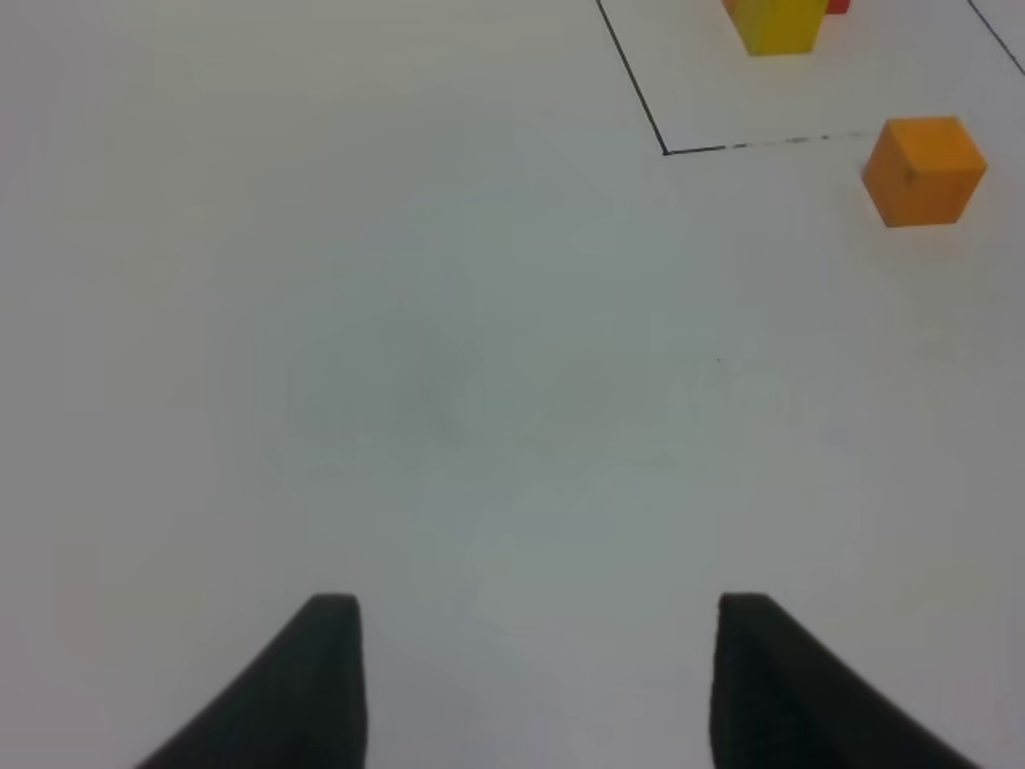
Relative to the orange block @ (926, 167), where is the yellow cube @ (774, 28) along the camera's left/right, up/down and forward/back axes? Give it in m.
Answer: 0.050 m left, 0.109 m up, 0.104 m forward
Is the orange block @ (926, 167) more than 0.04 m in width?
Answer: yep
